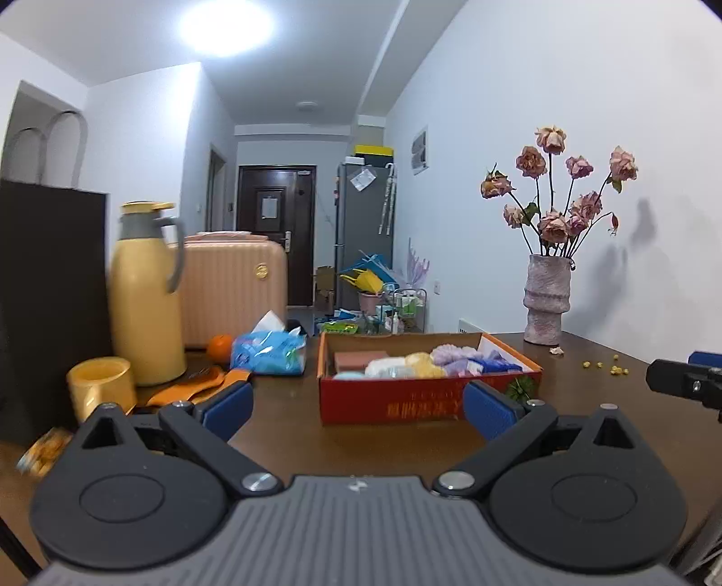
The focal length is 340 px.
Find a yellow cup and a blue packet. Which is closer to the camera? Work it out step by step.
Yellow cup: pixel (108, 383), depth ≈ 32.4 cm
Blue packet: pixel (261, 353), depth ≈ 57.7 cm
Comparison: 32.4 < 57.7
Closer: yellow cup
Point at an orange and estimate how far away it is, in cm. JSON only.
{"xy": [219, 346], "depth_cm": 60.7}
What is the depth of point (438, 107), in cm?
201.8
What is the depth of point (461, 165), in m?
1.763
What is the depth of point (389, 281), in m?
2.815
